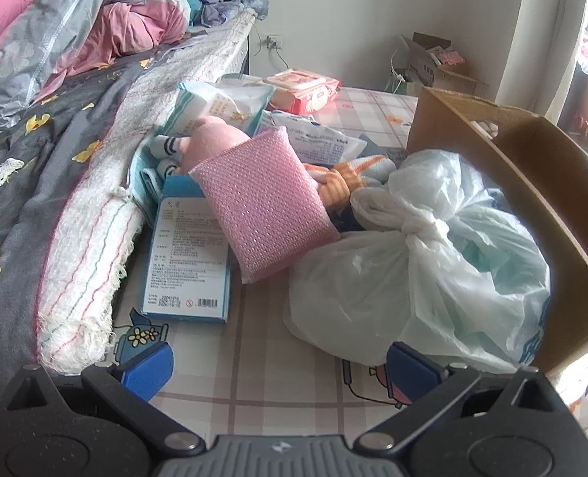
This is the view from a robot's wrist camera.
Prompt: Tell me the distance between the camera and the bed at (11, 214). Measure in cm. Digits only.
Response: 27.8

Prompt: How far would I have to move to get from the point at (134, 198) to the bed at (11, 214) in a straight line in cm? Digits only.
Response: 17.4

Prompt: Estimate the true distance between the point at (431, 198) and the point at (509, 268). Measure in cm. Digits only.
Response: 8.1

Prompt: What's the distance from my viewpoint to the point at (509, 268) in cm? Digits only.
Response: 20.6

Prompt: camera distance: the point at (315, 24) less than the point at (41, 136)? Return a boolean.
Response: False

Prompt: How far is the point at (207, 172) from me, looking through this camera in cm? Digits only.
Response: 26.4

